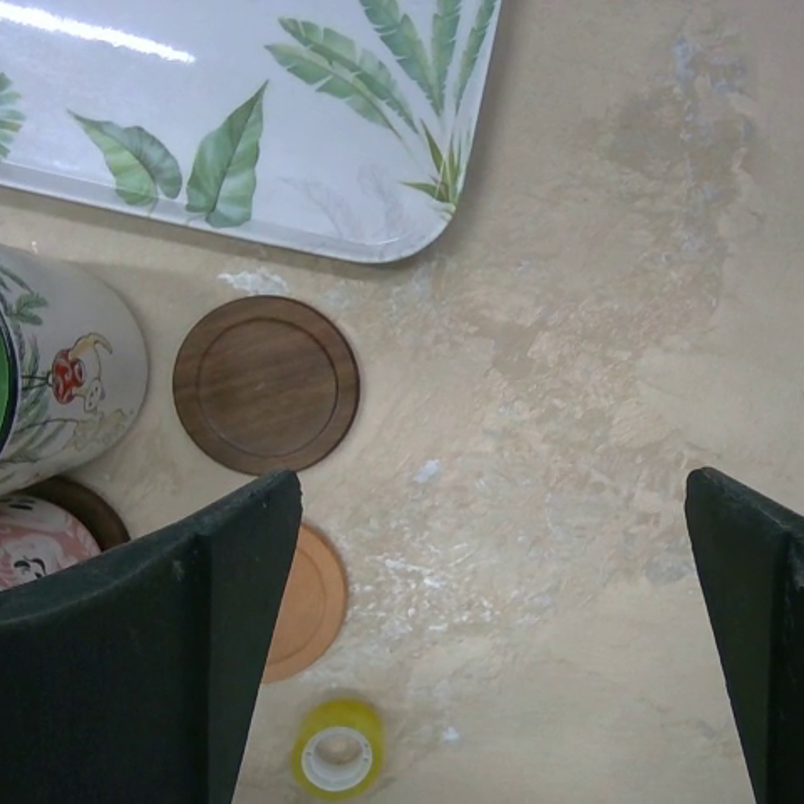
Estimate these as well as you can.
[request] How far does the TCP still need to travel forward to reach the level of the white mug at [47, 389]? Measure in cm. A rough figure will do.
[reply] 7 cm
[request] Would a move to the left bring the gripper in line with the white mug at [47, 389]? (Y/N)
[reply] Y
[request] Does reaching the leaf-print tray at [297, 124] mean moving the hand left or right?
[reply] left
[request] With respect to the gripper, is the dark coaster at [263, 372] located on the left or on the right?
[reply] left
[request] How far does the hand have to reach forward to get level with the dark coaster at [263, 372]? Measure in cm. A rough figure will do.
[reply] 14 cm
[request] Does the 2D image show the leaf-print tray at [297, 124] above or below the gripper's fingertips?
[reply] above
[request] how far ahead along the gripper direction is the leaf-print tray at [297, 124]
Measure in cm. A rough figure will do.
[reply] 23 cm
